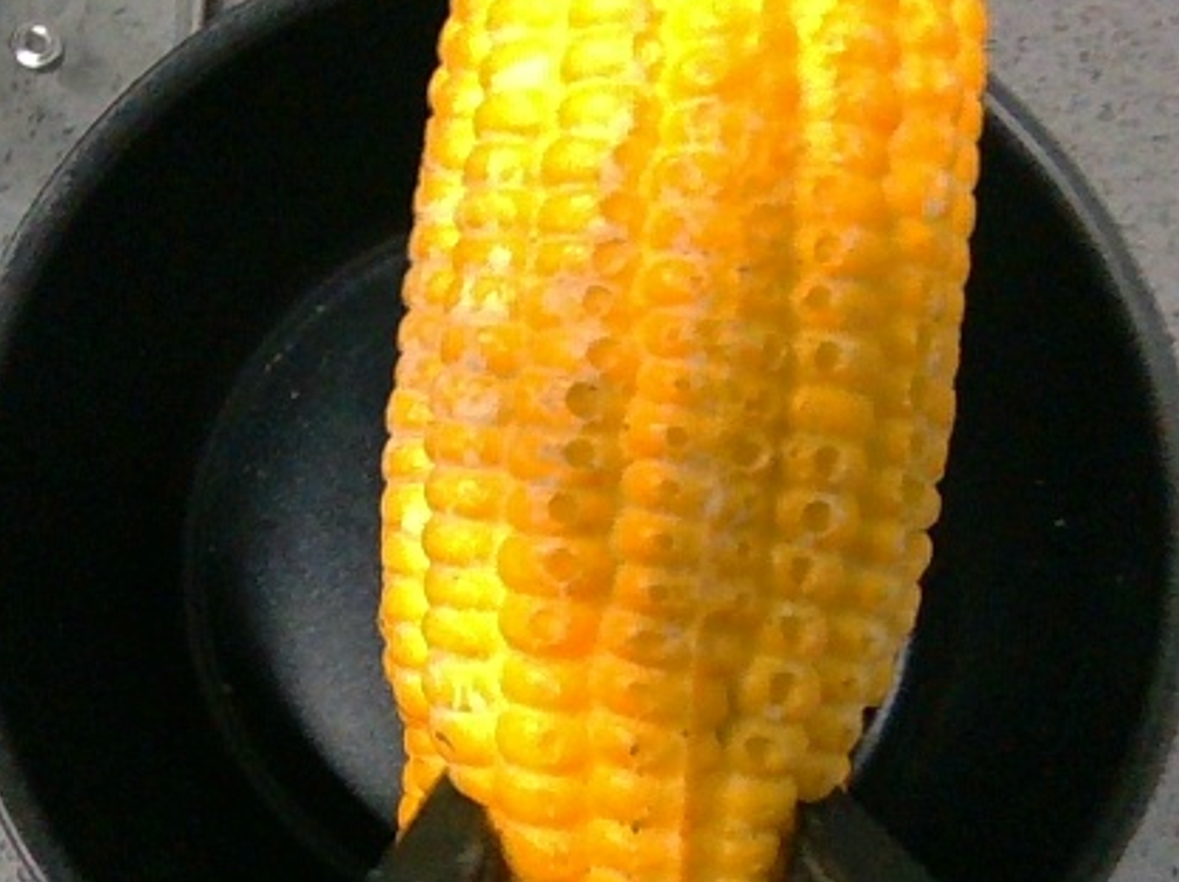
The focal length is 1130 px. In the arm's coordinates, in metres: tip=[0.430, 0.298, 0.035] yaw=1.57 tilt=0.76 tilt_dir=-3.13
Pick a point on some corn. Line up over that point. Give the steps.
Corn: pixel (677, 397)
Spot straight below the gripper: (592, 769)
Gap right in the picture ~ 0.005 m
Gap up in the picture ~ 0.026 m
Picture right, in the arm's axes = (cos(yaw), sin(yaw)) = (cos(1.57), sin(1.57)) = (0.001, 1.000)
Picture up, in the arm's axes = (-sin(yaw), cos(yaw)) = (-1.000, 0.001)
Move = gap right * picture right + gap up * picture up = 0.005 * (0.001, 1.000) + 0.026 * (-1.000, 0.001) = (-0.026, 0.005) m
Target = tip + move = (0.430, 0.298) + (-0.026, 0.005) = (0.404, 0.303) m
Distance to move = sqrt((-0.026)**2 + 0.005**2) = 0.026 m
Lined up before the move (within 0.02 m)? 0.026 >= 0.02, so no
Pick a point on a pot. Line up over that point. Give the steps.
Pot: pixel (159, 558)
Spot straight below the gripper: (592, 769)
Gap right in the picture ~ -0.074 m
Gap up in the picture ~ 0.040 m
Picture right, in the arm's axes = (cos(yaw), sin(yaw)) = (cos(1.57), sin(1.57)) = (0.001, 1.000)
Picture up, in the arm's axes = (-sin(yaw), cos(yaw)) = (-1.000, 0.001)
Move = gap right * picture right + gap up * picture up = -0.074 * (0.001, 1.000) + 0.040 * (-1.000, 0.001) = (-0.040, -0.074) m
Target = tip + move = (0.430, 0.298) + (-0.040, -0.074) = (0.390, 0.224) m
Distance to move = sqrt((-0.040)**2 + (-0.074)**2) = 0.084 m
Lined up before the move (within 0.02 m)? 0.084 >= 0.02, so no
